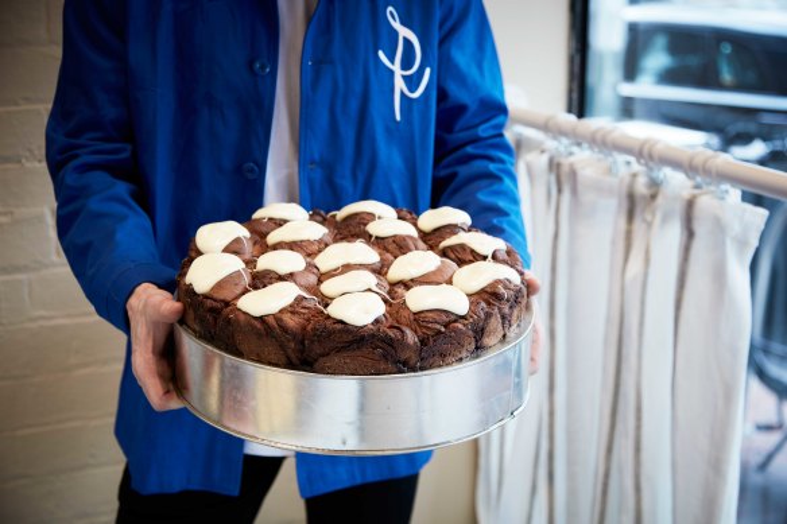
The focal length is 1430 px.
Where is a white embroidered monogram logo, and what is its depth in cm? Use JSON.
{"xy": [398, 63], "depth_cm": 183.8}
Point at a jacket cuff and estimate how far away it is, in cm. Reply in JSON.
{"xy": [130, 284], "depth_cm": 158.1}
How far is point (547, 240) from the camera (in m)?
2.183
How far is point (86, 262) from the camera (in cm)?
168.0
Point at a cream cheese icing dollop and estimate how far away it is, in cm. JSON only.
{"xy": [270, 299], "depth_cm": 144.8}
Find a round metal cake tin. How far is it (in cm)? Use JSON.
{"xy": [353, 400], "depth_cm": 139.8}
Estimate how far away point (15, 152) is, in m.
2.265
